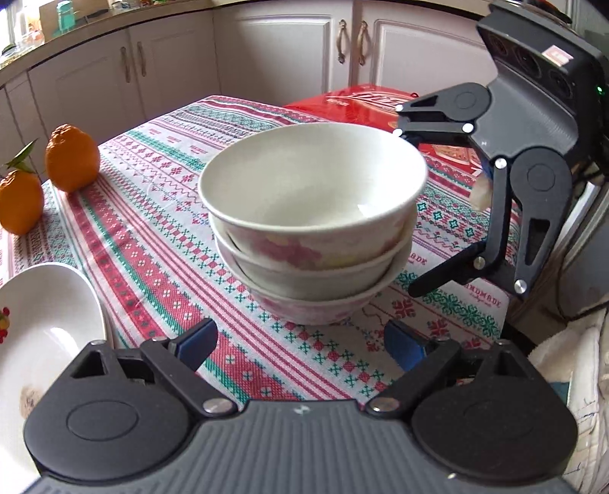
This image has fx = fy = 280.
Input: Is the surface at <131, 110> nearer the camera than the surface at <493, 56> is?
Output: no
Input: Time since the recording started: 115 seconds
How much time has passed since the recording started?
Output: 115 seconds have passed since the recording started.
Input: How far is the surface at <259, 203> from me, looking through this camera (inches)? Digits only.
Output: 6.5
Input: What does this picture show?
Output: A stack of pale bowls sits on a patterned tablecloth in a kitchen, with a dark gripper in the foreground, another gripper at the right, and orange fruits and a white dish at the left.
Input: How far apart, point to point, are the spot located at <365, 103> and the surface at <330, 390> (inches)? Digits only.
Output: 20.6
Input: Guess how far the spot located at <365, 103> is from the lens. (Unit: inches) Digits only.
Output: 19.4
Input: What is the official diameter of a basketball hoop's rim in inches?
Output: 18 inches
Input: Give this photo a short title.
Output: Stacked Bowls and Robot Grippers
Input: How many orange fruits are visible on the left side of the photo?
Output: Two orange fruits
